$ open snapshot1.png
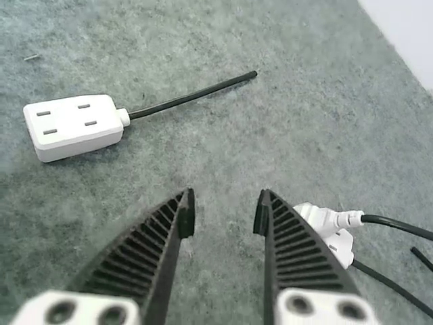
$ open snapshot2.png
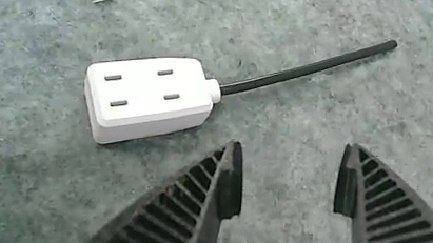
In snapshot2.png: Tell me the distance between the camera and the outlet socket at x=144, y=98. 19.9 cm
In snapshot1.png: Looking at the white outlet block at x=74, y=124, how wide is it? 3.4 cm
